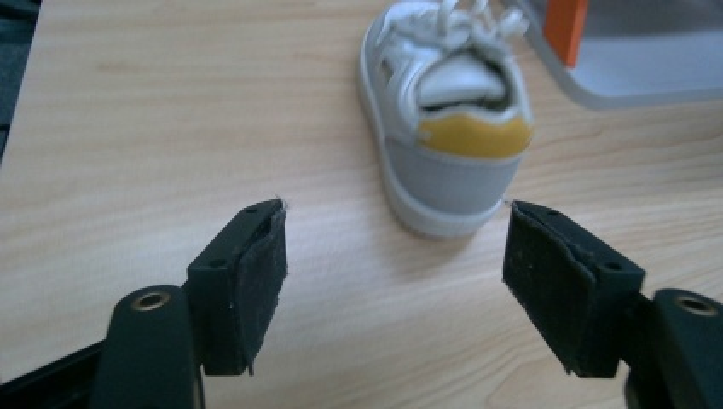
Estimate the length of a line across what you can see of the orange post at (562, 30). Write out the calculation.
Real size: about 2.5 cm
Edge pixels: (545, 28), (580, 34)
Size in the image = sqrt((580 - 545)^2 + (34 - 28)^2) = 36 px
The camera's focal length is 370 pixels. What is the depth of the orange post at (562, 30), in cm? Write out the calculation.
Distance from the camera = focal length * real size / size in the image = 370 * 2.5 / 36 = 25.7 cm
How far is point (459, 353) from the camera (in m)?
0.164
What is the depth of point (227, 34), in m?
0.250
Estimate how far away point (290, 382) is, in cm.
15.0
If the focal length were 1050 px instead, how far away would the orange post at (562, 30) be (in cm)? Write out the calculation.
Distance from the camera = focal length * real size / size in the image = 1050 * 2.5 / 36 = 72.9 cm
